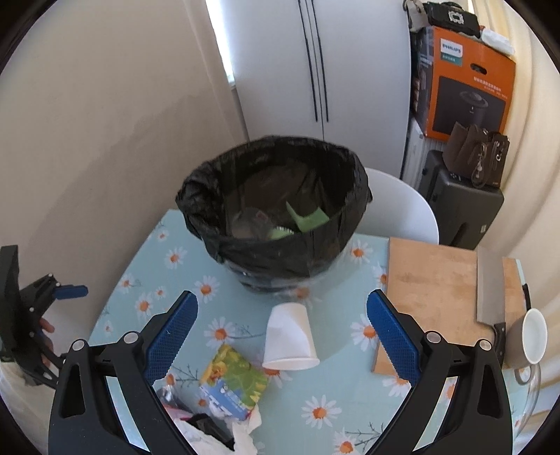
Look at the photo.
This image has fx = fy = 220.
Measured in 3D, the distance from the point at (343,145) to the point at (330,201) is 94.1 centimetres.
Ranking the point at (343,145) and the point at (371,226) by depth, the farther comes out as the point at (343,145).
The segment joining the point at (370,124) and the point at (371,226) has a length of 85.8 centimetres.
The distance from the camera to the point at (217,281) is 39.9 centimetres.
The z-distance from the camera to the point at (330,201) is 40.3 centimetres.
The point at (358,193) and the point at (217,281) are 30.3 centimetres apart.
Between the point at (358,193) and the point at (193,162), the one more in the foreground is the point at (358,193).
The point at (370,124) appears at a camera distance of 101.1 centimetres.
